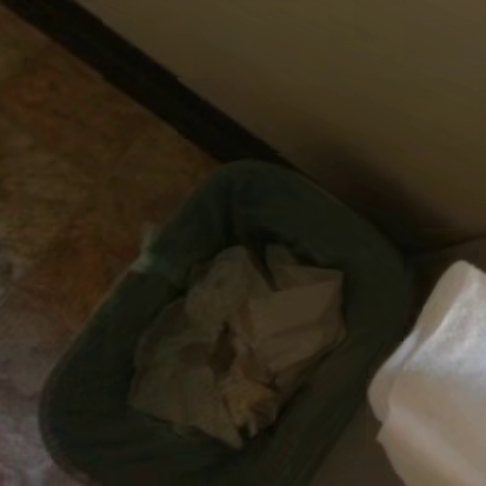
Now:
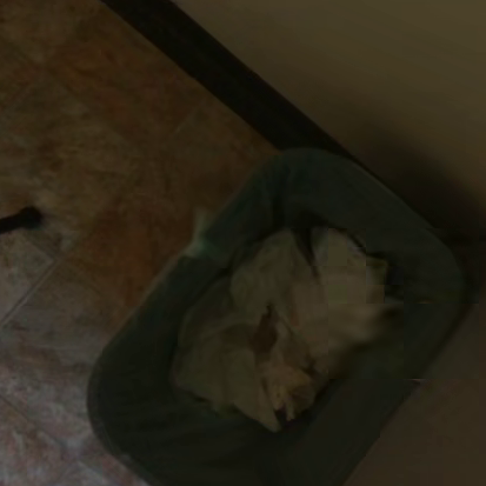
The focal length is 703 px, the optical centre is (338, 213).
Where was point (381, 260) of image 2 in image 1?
[337, 272]
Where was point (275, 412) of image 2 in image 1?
[238, 429]
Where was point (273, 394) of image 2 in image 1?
[234, 411]
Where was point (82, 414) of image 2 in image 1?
[41, 443]
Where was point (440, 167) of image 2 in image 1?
[384, 173]
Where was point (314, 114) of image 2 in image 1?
[262, 131]
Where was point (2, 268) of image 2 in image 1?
out of view
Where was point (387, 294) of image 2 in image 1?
[343, 305]
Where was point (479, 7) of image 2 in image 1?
[398, 8]
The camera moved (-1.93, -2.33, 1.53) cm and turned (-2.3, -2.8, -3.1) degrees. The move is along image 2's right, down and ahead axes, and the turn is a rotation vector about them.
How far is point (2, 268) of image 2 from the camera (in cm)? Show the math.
In image 1: out of view, so can't triangulate
Estimated depth ≈ 109.8 cm
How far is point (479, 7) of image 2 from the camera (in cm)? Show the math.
In image 1: (398, 8)
Lens distortion: small
With the camera's turn undone = (398, 8) rotated by (2.3, 2.8, 3.1) degrees = (446, -20)
Disparity in x = 446 - 479 = -33 px
Pixels from centre = 446 - 338 = 108 px
Depth = (focal length × move right - pixels from centre × move ahead) / disparity = (703 × (-1.93) - 108 × 1.53) / (-33) = (-1356.79 - 165.24) / (-33) = -1522.03 / (-33) = 46.1 cm
